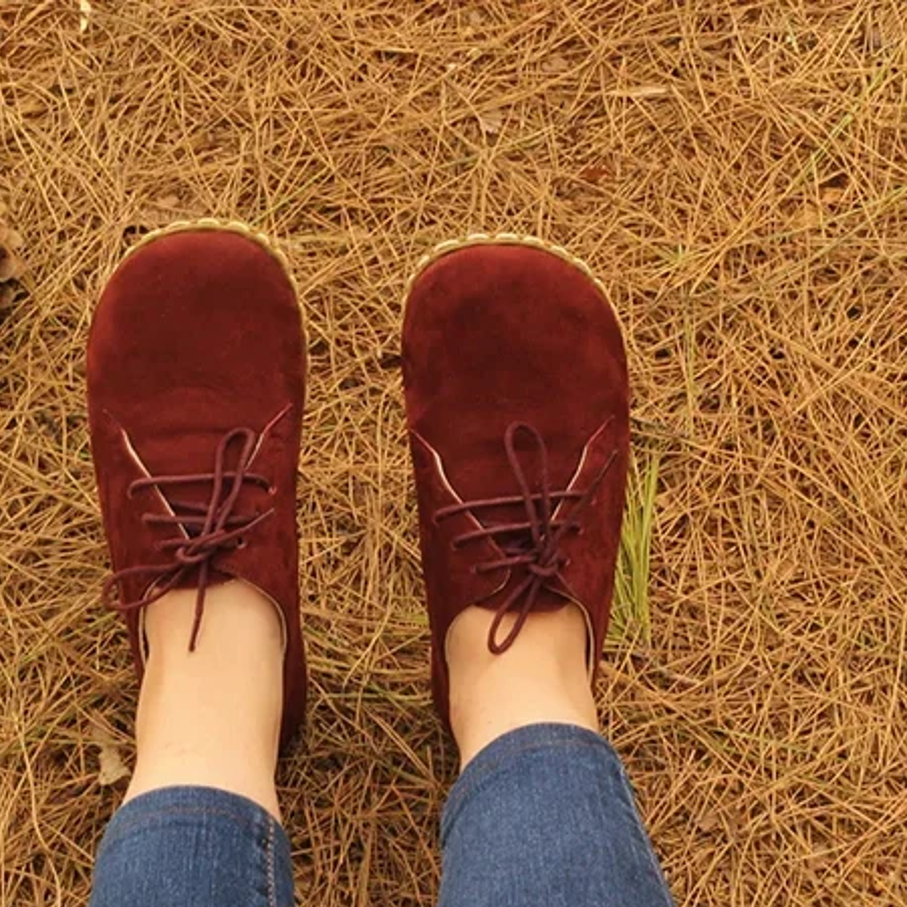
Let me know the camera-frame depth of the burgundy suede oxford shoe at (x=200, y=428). 802 millimetres
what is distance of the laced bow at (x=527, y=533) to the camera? 789 millimetres
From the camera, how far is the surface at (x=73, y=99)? 881 millimetres
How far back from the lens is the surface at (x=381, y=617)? 837 millimetres
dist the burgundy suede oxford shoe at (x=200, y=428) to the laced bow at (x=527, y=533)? 156 millimetres
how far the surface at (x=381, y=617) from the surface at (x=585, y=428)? 131 millimetres
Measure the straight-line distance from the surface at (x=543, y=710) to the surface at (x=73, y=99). 397 millimetres
